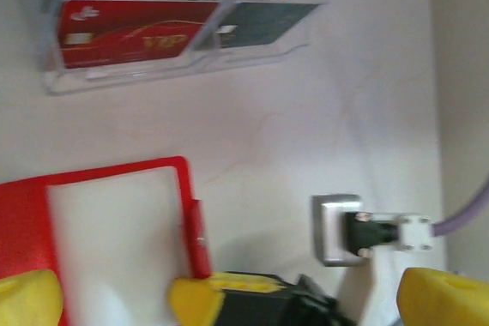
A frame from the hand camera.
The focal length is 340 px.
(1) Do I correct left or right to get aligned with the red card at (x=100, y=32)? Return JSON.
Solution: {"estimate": "left"}
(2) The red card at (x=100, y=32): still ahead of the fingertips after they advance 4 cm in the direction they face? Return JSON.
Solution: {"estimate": true}
